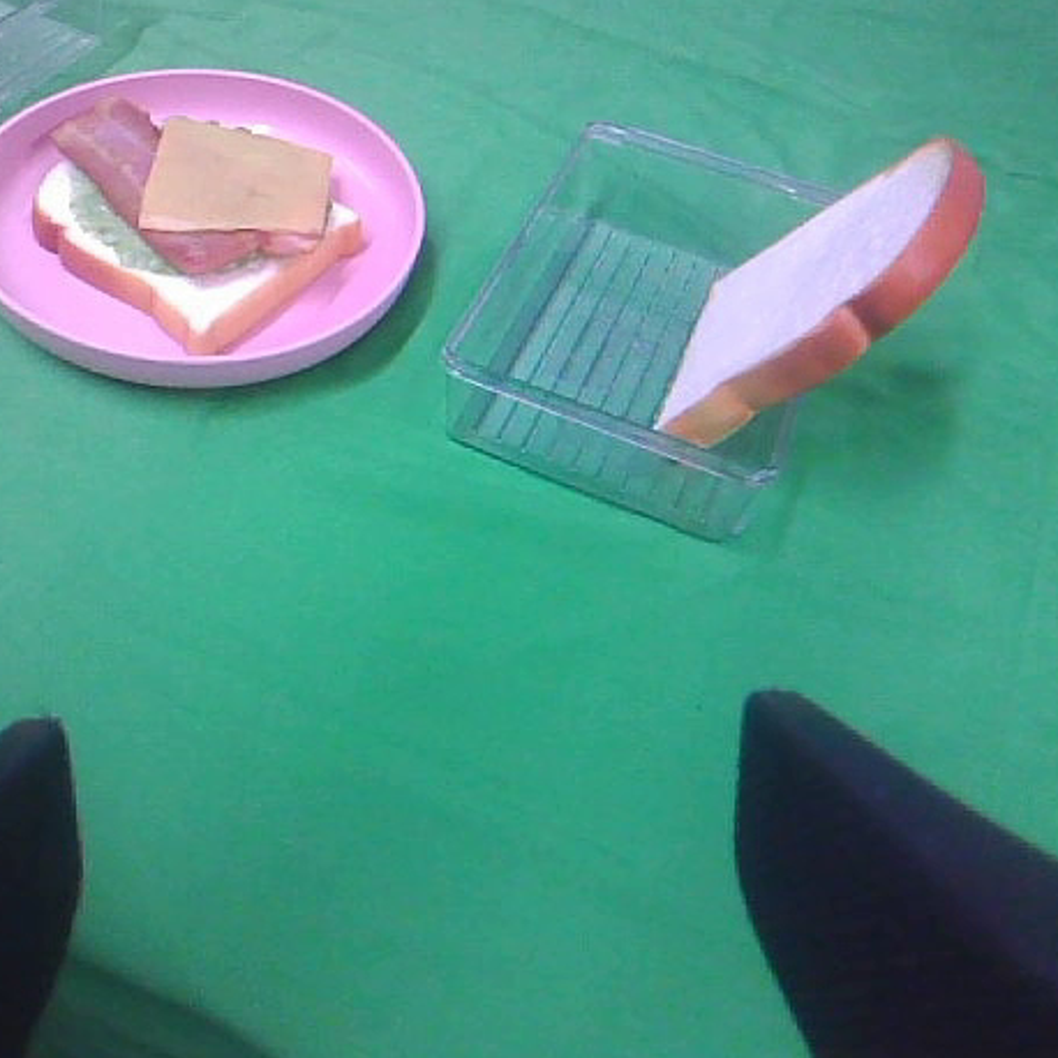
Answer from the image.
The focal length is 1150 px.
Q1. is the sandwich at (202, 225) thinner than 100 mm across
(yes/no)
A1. No

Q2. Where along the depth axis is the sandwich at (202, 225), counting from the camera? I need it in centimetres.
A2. 49.7

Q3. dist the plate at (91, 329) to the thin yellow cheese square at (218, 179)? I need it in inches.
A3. 3.6

